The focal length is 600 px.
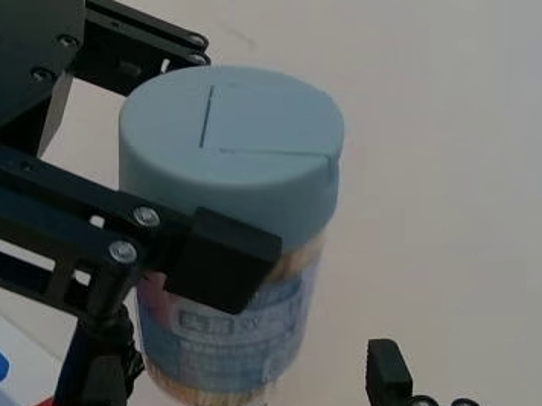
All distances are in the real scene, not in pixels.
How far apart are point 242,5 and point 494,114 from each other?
0.663 ft

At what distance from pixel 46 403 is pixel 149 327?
0.310 metres

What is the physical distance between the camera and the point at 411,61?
415 millimetres

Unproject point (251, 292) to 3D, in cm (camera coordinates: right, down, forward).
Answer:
(-0.4, 2.0, 13.4)

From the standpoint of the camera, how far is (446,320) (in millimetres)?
426

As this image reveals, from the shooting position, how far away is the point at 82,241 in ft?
0.366

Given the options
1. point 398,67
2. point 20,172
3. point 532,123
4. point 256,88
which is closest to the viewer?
point 20,172

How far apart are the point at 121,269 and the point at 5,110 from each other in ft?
0.132

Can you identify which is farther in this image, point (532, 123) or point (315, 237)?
point (532, 123)

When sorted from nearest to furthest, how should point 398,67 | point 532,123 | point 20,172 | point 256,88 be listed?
point 20,172 < point 256,88 < point 532,123 < point 398,67

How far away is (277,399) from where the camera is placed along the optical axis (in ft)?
1.591

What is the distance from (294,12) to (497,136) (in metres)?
0.169

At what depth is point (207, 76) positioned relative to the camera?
14.5cm

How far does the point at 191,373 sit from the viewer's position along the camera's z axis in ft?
0.497

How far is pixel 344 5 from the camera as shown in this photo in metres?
0.428

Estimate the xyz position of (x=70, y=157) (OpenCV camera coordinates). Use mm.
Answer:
(-184, -42, 539)

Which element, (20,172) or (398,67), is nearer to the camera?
(20,172)

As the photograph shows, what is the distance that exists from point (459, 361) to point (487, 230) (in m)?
0.093

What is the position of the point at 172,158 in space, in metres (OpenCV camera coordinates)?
(-0.021, -0.010, 0.128)

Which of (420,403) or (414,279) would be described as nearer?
(420,403)

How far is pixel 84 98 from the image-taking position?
0.526 meters

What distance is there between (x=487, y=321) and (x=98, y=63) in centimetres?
33.9

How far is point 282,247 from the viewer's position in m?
0.132
